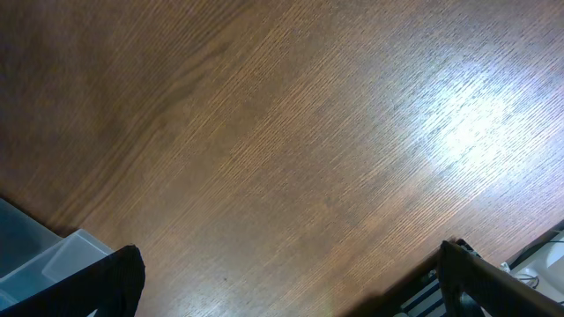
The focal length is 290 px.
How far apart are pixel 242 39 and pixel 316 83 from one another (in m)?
0.078

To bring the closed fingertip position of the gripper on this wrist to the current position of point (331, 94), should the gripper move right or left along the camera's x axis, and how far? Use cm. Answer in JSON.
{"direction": "right", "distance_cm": 4.9}

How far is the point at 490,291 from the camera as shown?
7.0 centimetres

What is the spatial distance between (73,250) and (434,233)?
1.331ft

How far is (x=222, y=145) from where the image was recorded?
0.937ft

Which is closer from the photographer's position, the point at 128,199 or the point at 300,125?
the point at 300,125

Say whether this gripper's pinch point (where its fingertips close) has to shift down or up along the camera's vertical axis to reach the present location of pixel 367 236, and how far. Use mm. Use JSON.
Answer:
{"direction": "down", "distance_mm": 53}

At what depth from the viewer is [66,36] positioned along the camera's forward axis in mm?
256

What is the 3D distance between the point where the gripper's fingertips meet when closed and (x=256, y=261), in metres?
0.249

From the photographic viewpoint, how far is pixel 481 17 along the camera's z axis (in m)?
0.247

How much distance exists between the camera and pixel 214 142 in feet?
0.934

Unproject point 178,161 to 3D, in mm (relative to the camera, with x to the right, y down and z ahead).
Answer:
(-103, 4, 292)

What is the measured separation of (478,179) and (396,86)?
0.135 metres

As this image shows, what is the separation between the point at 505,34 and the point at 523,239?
0.221 m

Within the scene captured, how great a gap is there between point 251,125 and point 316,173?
0.082 m

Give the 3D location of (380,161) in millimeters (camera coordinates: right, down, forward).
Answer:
(102, 4, 289)

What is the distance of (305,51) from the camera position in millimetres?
258

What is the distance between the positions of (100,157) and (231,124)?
5.56 inches

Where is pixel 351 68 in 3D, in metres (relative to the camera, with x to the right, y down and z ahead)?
(0.066, -0.082, 0.261)

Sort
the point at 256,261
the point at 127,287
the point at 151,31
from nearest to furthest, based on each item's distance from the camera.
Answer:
the point at 127,287
the point at 151,31
the point at 256,261

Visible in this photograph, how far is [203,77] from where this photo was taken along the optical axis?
26.6 cm

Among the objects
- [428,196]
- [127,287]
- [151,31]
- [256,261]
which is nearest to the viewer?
[127,287]

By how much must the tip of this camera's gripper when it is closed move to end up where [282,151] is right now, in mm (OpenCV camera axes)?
(3, -40, 192)

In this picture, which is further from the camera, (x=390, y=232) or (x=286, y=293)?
(x=286, y=293)

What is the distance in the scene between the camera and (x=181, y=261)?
0.329 m

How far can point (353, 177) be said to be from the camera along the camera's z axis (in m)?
0.294
